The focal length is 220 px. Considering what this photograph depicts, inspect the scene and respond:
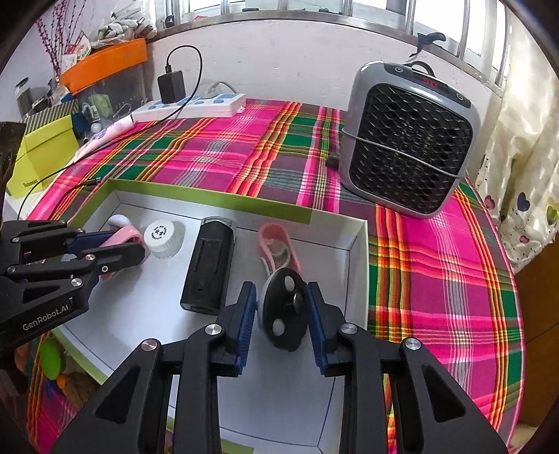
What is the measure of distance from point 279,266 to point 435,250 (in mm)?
150

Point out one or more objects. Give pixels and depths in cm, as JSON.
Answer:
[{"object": "black disc", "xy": [285, 311], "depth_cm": 10.8}]

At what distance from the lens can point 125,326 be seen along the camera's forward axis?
0.114 m

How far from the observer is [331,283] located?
141mm

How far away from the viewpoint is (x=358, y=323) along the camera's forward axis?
0.100 m

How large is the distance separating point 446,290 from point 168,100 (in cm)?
51.7

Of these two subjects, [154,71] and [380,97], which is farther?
[154,71]

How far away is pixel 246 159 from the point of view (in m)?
0.234

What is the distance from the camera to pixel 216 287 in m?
0.121

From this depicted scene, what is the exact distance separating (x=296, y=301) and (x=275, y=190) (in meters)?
0.118

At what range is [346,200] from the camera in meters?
0.195

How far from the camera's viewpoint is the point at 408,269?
0.491 ft

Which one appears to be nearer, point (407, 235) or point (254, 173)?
point (407, 235)

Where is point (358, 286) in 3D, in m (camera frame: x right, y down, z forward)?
(0.047, 0.030, 0.118)

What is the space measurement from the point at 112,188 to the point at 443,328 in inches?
12.80

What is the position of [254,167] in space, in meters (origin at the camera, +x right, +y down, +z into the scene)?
(-0.025, -0.073, 0.224)

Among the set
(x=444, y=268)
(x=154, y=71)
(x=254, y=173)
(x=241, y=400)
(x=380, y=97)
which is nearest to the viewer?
(x=241, y=400)

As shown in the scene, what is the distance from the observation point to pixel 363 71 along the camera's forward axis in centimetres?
12.3
